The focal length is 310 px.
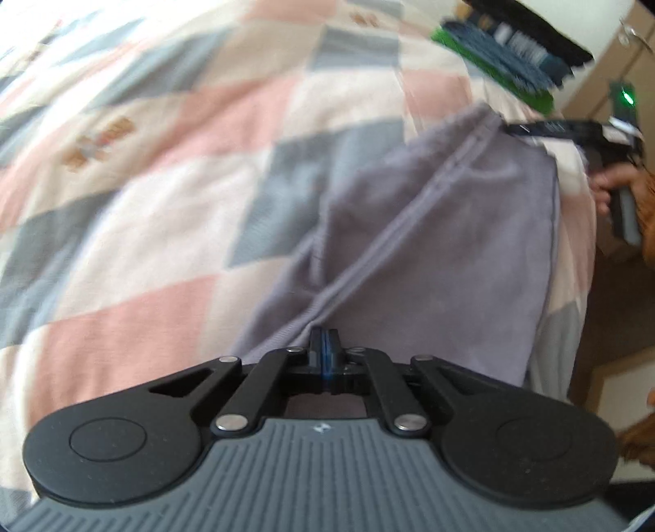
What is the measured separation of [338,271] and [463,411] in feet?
0.43

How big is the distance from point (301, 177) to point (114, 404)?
0.698 feet

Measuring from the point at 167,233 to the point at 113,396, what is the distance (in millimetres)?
156

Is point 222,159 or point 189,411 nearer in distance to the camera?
point 189,411

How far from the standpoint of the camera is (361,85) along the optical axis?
12.14 inches

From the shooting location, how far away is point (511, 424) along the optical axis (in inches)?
2.11

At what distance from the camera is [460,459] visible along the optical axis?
0.05 meters

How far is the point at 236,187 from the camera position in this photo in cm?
22.6

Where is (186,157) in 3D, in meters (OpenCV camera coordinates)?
(-0.117, -0.094, 0.239)

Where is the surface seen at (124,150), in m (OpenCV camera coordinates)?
(-0.183, -0.107, 0.231)

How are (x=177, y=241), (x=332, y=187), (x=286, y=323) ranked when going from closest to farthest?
1. (x=286, y=323)
2. (x=177, y=241)
3. (x=332, y=187)

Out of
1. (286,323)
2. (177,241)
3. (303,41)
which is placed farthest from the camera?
(303,41)

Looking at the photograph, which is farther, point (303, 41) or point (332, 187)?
point (303, 41)

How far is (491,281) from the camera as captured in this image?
0.692 feet

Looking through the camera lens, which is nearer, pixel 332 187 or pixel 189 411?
pixel 189 411

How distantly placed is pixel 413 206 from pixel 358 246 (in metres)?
0.06

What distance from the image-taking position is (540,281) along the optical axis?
214mm

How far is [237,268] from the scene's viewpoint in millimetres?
187

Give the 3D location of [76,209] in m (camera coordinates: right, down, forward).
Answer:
(-0.210, -0.049, 0.202)

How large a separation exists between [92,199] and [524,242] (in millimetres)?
374

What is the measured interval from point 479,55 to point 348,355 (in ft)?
1.93

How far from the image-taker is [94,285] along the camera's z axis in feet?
0.56

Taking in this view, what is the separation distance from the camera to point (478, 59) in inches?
16.61
